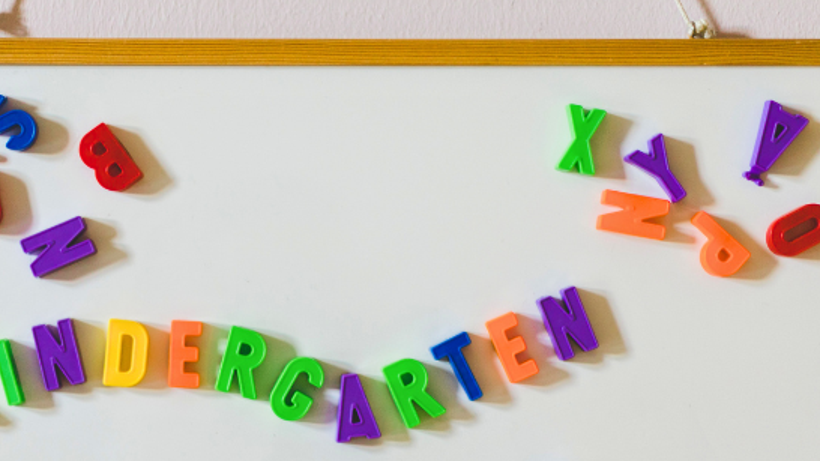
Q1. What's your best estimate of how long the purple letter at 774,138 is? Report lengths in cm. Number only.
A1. 3.6

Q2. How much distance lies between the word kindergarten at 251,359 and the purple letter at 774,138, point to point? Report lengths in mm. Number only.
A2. 260

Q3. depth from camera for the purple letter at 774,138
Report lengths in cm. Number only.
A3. 45.7

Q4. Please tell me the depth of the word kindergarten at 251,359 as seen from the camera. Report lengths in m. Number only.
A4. 0.455

